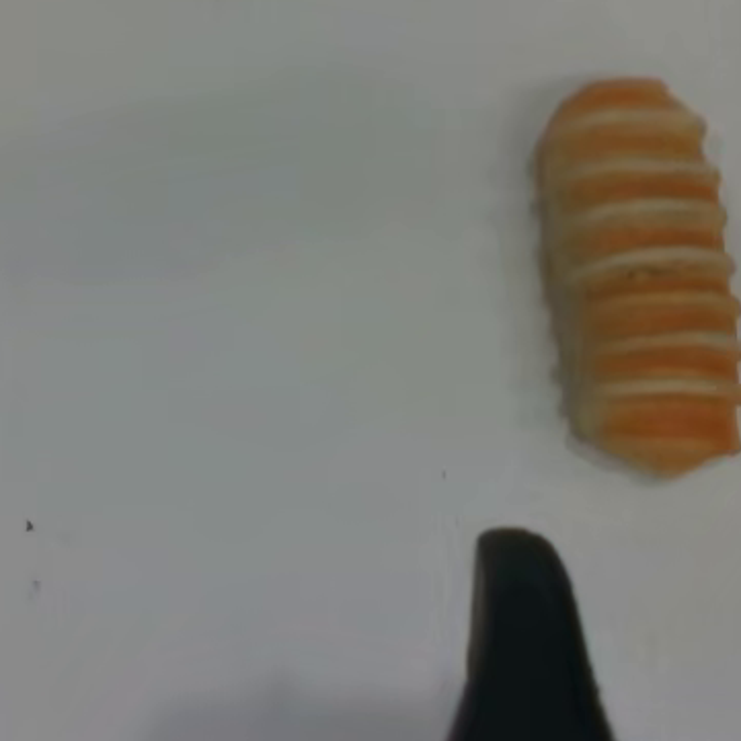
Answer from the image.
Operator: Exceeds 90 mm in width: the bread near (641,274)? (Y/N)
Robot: N
